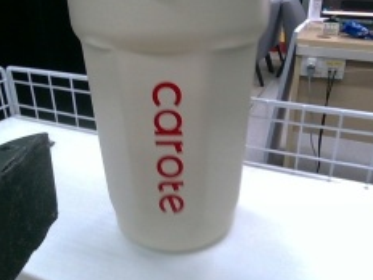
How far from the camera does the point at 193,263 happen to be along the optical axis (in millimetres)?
179

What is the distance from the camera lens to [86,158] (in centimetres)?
27.9

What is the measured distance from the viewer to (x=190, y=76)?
0.137 meters

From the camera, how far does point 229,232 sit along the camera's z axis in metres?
0.198

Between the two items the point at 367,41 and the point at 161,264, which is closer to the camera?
the point at 161,264

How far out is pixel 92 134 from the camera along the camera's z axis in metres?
0.319

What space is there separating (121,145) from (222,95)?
5.0cm

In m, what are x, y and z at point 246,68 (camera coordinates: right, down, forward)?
(0.026, -0.031, 0.149)

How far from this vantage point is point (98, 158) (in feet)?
0.915

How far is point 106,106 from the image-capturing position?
0.502 feet

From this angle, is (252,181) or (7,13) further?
(7,13)

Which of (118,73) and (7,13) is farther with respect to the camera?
(7,13)

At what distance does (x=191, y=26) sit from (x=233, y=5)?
0.058 feet

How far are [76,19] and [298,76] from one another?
4.679 feet

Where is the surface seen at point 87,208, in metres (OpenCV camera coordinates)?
(-0.061, 0.042, 0.221)

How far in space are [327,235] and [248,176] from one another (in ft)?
0.237

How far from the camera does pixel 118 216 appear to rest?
19.3 centimetres
